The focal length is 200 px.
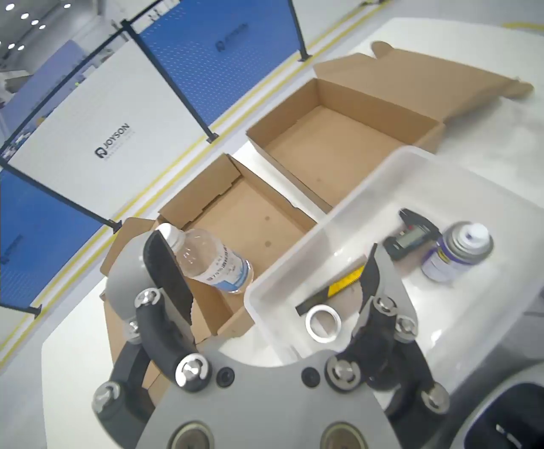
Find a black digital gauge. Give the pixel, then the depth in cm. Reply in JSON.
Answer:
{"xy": [410, 238], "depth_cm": 28.2}

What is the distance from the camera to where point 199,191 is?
1.570 ft

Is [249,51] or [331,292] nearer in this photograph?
[331,292]

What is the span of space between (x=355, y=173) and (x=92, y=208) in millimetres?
2600

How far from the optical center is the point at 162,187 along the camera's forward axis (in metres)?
2.17

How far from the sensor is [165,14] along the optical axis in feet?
4.95

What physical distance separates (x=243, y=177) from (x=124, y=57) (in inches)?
79.06

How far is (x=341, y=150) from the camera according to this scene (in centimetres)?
42.1

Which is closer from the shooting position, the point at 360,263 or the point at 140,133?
the point at 360,263

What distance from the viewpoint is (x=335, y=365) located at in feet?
0.20

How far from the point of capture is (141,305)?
0.08 meters

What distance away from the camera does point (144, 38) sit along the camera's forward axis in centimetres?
153.3

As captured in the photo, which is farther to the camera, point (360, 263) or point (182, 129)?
point (182, 129)

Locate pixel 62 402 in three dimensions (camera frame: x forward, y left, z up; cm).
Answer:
(41.6, 48.4, -39.8)

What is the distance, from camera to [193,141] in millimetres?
2248

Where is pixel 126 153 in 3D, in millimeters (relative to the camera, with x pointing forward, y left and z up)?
(1943, 1398, 789)

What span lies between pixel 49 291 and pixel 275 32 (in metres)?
3.86

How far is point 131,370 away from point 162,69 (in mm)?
2408
